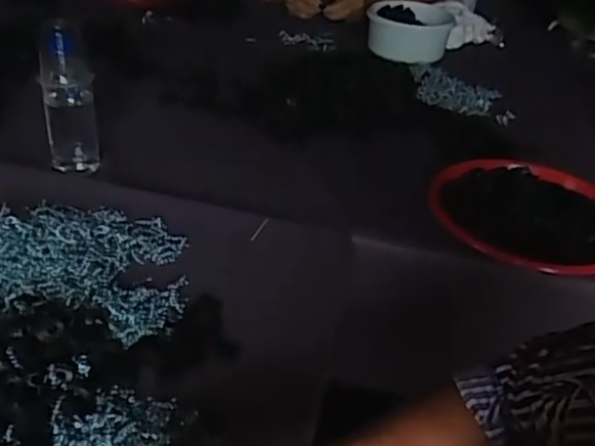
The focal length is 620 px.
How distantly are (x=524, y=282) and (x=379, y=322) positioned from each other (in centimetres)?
16.0

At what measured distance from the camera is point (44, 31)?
0.659 m

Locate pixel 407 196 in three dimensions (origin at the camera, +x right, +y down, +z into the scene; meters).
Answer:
(0.160, -0.038, 0.929)

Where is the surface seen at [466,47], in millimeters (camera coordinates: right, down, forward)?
(349, -364, 1319)

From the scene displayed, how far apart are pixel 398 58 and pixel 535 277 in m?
0.609

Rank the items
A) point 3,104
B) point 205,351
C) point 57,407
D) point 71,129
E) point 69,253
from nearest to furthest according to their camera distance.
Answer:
point 57,407 < point 205,351 < point 69,253 < point 71,129 < point 3,104

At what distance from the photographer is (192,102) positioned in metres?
1.030

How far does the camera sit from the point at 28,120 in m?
0.879

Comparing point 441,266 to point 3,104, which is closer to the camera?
point 441,266

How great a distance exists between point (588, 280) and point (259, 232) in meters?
0.355

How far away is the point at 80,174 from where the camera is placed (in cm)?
76.3

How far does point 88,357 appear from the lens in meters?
0.493

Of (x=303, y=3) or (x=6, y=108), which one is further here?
(x=303, y=3)

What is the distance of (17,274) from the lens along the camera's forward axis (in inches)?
22.36

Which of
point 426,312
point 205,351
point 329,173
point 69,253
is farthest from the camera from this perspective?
point 329,173

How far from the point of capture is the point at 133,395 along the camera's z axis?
1.589 feet

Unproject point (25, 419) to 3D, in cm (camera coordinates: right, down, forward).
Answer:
(-19.9, 14.4, 44.6)

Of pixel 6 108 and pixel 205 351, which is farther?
pixel 6 108

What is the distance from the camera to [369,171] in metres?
0.926

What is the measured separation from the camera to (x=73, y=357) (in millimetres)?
491

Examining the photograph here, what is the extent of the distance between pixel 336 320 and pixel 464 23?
84.0 cm

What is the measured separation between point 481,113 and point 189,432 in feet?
2.509

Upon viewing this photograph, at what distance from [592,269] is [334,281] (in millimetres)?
274
